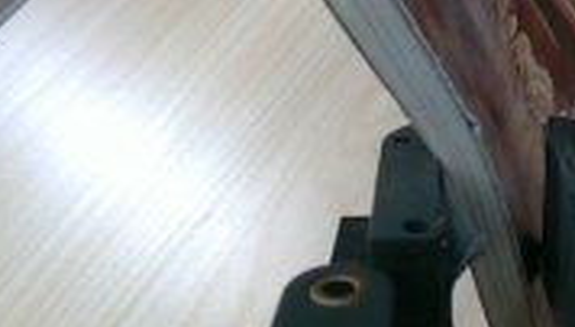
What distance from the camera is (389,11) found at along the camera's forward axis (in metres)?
0.078

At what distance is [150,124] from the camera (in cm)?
31.4

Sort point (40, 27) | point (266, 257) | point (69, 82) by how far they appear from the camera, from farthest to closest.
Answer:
point (40, 27), point (69, 82), point (266, 257)

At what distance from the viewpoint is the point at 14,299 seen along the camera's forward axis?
0.962 feet

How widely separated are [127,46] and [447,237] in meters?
0.320

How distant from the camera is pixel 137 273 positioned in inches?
10.14

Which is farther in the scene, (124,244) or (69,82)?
(69,82)

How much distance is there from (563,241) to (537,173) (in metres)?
0.019

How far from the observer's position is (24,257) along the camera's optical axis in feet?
1.009

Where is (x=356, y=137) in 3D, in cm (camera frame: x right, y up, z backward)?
(2.3, 0.8, -23.1)

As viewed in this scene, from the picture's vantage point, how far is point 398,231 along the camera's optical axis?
7.4 centimetres

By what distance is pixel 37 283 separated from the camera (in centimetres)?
29.1

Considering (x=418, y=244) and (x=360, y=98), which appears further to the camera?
(x=360, y=98)

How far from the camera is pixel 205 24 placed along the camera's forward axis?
13.47 inches

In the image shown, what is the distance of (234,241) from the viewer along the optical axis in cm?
23.7

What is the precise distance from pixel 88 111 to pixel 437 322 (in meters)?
0.304

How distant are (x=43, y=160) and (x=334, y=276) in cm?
30.2

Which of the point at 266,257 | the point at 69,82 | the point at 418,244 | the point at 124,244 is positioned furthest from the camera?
the point at 69,82

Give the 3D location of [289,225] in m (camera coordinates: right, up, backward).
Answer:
(0.002, -0.019, -0.226)

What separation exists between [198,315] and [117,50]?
0.633 feet

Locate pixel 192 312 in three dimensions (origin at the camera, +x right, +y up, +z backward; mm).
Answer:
(-28, -45, -229)

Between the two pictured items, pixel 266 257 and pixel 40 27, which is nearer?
pixel 266 257
